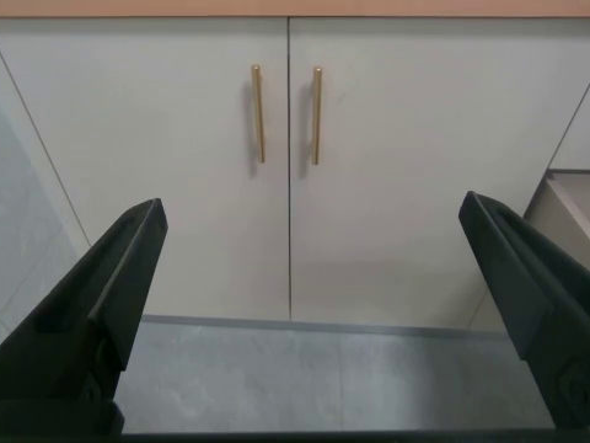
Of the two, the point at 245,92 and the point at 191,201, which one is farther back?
The point at 191,201.
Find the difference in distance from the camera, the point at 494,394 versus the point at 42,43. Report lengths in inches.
About 15.0 inches.
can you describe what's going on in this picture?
a gripper with two dark jaws is facing a white cabinet with a pair of closed doors and thin gold handles. there's a wood-coloured edge along the top and a grey tiled floor below. over on the right, part of what looks like an open drawer is showing.
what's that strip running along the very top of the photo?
it's a wood-coloured edge, probably the front of a countertop.
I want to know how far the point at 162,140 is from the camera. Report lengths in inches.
About 24.2 inches.
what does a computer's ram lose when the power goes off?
the data stored in it
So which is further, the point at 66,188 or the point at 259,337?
The point at 259,337.
